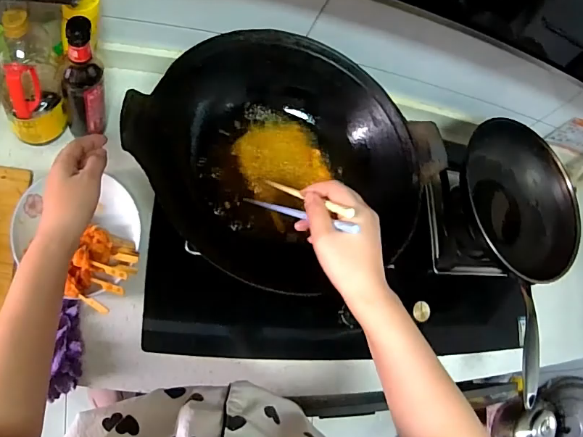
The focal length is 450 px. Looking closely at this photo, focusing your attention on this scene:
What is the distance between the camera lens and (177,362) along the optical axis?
589 mm

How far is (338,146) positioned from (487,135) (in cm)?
35.1

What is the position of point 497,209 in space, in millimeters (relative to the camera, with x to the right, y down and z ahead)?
(390, -14, 781)

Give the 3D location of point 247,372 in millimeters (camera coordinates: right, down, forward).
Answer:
(-62, 224, 618)

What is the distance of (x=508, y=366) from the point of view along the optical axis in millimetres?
772

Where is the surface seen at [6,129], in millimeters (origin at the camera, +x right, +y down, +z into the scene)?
(-457, -139, 597)

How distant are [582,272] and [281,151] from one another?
85.5 centimetres

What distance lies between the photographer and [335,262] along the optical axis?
1.333ft

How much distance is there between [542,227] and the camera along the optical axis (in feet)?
2.58

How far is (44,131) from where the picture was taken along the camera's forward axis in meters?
0.59

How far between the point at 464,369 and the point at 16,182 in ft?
2.71

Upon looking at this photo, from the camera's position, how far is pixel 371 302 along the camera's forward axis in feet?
1.31

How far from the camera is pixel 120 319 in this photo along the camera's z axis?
58.1 cm

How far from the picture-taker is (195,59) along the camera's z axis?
20.72 inches

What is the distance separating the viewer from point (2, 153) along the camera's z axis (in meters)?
0.58
